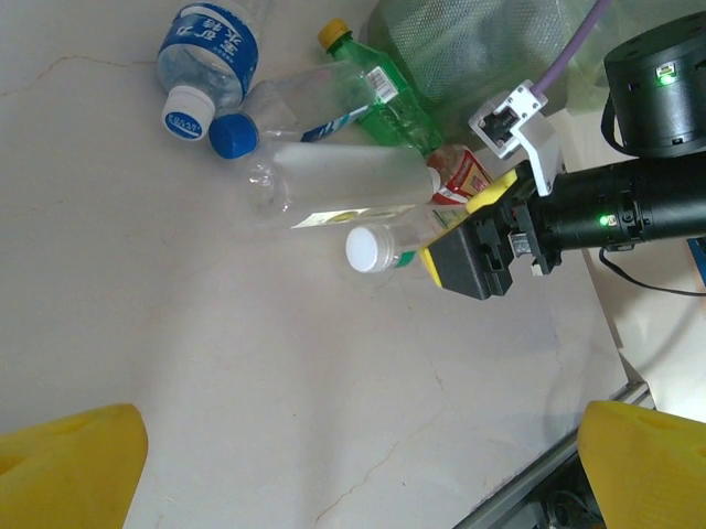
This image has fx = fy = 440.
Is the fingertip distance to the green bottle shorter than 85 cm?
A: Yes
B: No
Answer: A
